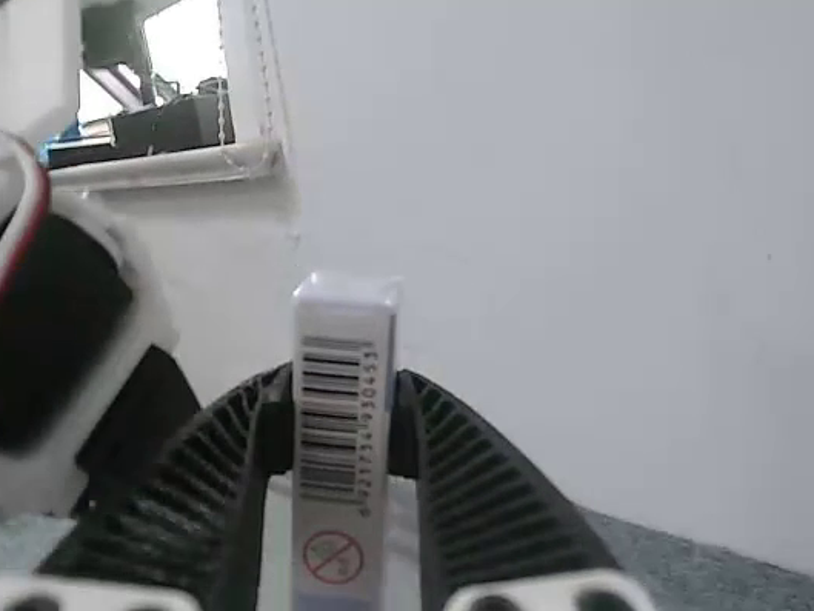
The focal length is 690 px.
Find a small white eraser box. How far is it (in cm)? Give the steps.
Pixel: (346, 319)
Opposite edges: (294, 441), (387, 443)
Size in pixels = √((387 - 294)² + (443 - 441)²) = 93 px
Real size ≈ 1.7 cm
Depth = focal length · real size / size in pixels = 690 · 1.7 / 93 = 12.6 cm
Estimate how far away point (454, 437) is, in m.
0.107
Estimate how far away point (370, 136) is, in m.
0.549
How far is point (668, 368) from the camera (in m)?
0.417
